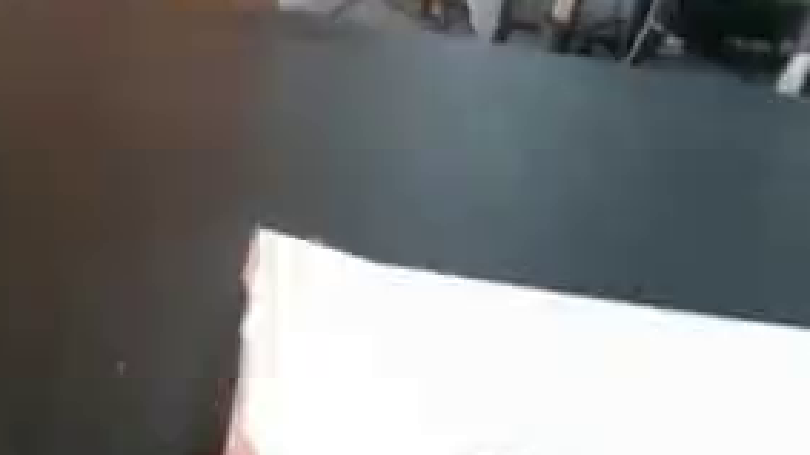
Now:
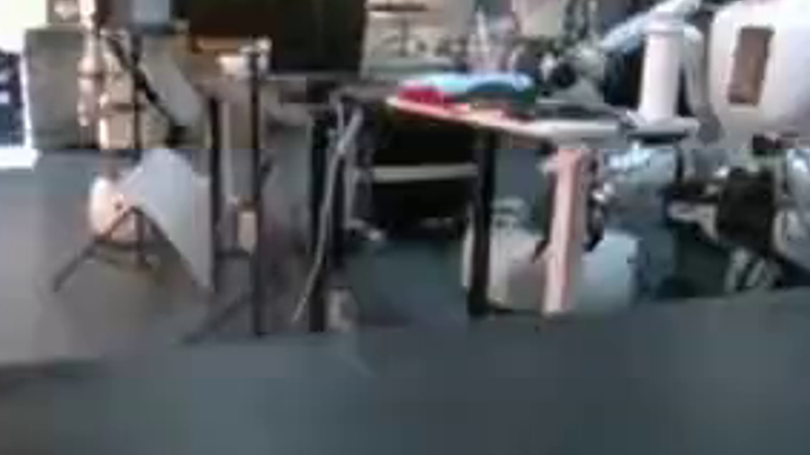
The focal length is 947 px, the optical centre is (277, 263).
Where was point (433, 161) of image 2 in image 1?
out of view
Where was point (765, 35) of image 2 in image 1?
out of view
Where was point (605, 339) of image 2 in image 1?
out of view
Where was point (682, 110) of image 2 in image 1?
out of view
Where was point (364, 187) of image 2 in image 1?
out of view
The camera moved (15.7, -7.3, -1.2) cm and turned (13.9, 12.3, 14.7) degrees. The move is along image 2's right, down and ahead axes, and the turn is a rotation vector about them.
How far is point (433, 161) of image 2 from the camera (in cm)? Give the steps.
Match in image 1: out of view, so can't triangulate
Estimated depth ≈ 422.5 cm
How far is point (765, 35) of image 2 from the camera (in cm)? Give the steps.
Match in image 1: out of view, so can't triangulate
Estimated depth ≈ 194.2 cm
